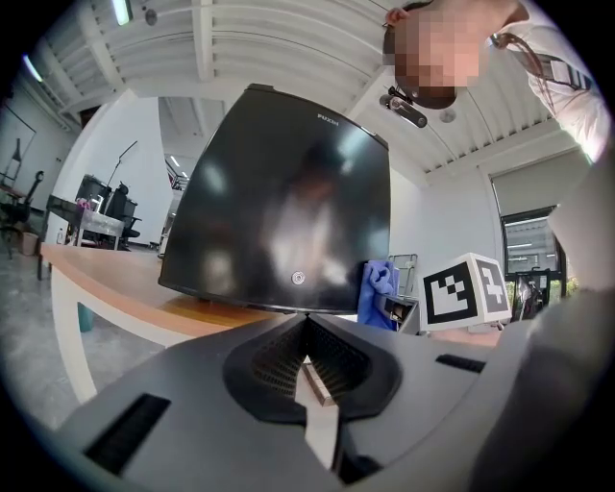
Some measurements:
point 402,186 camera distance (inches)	110.4
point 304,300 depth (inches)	9.3
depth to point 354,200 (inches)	10.9
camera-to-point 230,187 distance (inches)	8.1
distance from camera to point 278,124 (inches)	9.3
